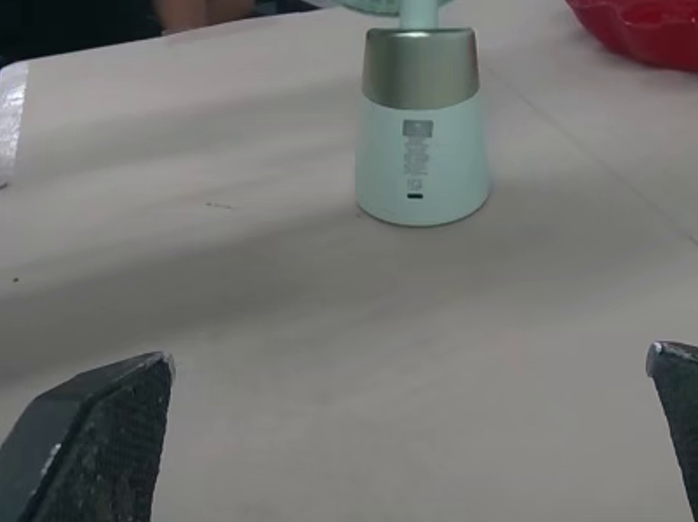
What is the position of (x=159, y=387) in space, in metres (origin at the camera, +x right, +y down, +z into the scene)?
(-0.027, 0.018, 0.096)

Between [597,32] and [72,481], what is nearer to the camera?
[72,481]

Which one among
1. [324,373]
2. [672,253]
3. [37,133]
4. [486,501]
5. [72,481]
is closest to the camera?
[72,481]

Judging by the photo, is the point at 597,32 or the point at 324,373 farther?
the point at 597,32

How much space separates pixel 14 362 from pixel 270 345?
123mm

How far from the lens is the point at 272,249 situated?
37.9cm

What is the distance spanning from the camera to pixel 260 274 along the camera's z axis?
1.193ft

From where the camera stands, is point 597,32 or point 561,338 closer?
point 561,338

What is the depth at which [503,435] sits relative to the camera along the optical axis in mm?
265

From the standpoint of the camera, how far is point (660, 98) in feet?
1.618

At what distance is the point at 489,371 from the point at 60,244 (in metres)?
0.260

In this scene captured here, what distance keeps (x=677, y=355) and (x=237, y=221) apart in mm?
334

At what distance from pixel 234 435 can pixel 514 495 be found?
0.113 meters

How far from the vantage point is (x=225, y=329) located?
0.329 meters

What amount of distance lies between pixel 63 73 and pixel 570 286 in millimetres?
500

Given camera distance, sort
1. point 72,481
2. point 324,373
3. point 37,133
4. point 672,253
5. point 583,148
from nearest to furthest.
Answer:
1. point 72,481
2. point 324,373
3. point 672,253
4. point 583,148
5. point 37,133

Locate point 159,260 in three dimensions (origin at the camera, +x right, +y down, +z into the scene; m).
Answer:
(-0.104, 0.000, 0.380)

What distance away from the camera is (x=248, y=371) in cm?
30.6

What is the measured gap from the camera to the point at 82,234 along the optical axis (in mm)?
409

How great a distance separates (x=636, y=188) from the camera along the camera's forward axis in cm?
40.3

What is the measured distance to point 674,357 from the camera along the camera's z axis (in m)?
0.091

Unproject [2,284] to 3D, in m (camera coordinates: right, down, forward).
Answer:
(-0.189, 0.013, 0.375)
